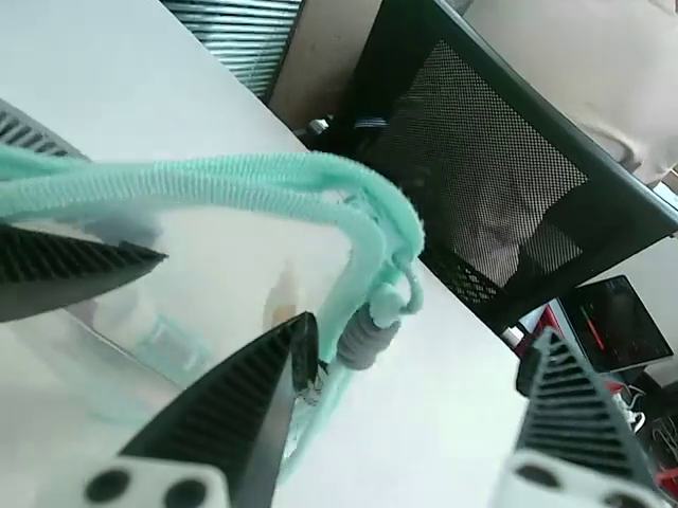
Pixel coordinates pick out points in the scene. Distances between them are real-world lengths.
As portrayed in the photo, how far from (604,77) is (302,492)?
0.642m

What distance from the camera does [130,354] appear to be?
1.049 ft

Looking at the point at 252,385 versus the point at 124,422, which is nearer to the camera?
the point at 252,385

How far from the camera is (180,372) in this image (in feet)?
1.086

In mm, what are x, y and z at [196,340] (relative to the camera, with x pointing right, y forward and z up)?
(-114, 351, -63)

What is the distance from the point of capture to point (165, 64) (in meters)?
0.526

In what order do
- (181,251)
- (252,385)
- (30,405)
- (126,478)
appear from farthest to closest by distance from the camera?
(181,251) → (30,405) → (252,385) → (126,478)

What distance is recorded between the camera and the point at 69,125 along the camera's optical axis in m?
0.404

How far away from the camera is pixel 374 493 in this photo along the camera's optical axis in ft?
1.164

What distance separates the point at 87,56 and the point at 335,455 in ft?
1.431

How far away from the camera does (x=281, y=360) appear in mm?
110

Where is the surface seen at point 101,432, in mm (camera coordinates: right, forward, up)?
(-147, 282, -105)

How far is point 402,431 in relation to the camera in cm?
40.1

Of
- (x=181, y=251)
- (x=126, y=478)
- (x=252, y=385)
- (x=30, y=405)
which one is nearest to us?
(x=126, y=478)

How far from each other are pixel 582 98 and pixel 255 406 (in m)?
0.708

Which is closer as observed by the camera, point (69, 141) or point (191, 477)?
point (191, 477)

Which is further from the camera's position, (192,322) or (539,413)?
(192,322)

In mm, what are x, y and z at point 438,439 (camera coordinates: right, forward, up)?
(75, 417, -161)

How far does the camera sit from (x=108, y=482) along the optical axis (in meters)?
0.070

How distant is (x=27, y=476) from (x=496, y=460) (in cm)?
36.6

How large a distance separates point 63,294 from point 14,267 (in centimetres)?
1.7

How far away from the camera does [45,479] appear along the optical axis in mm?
252

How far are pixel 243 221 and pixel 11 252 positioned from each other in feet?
1.041
